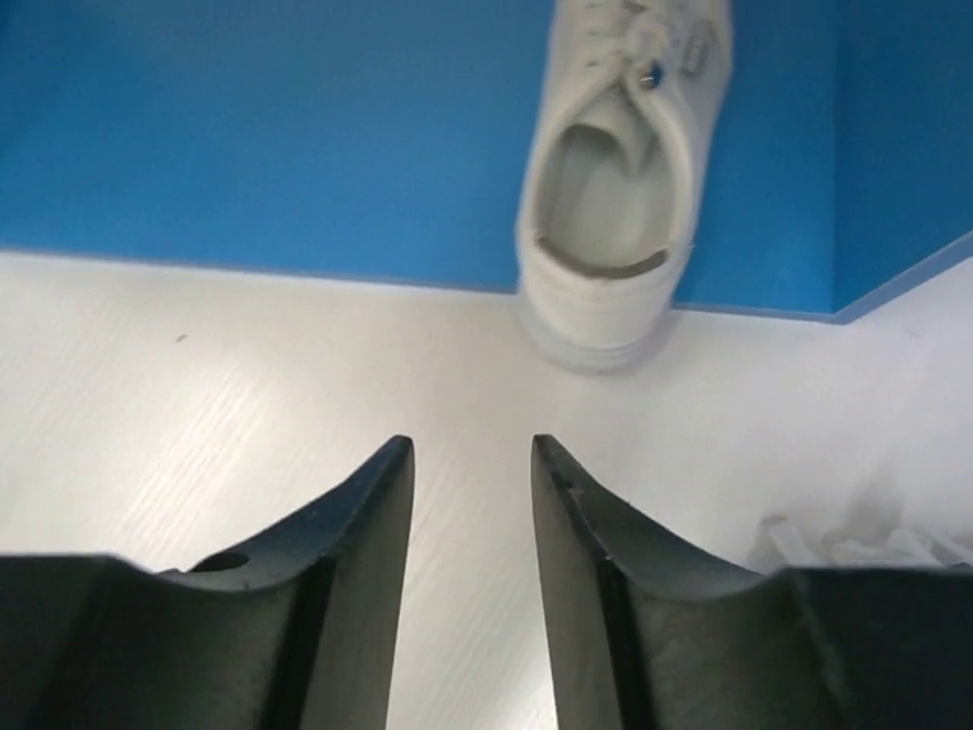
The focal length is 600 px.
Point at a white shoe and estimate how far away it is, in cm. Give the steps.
Location: (636, 79)
Endpoints: (529, 162), (700, 193)
Span in pixels = sqrt((700 - 529)**2 + (193 - 162)**2) = 174 px
True span ~ 6.8 cm
Distance = focal length * true span / span in pixels = 600 * 6.8 / 174 = 23.4 cm
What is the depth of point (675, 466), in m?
0.285
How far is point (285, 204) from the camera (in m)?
0.325
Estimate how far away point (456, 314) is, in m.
0.311
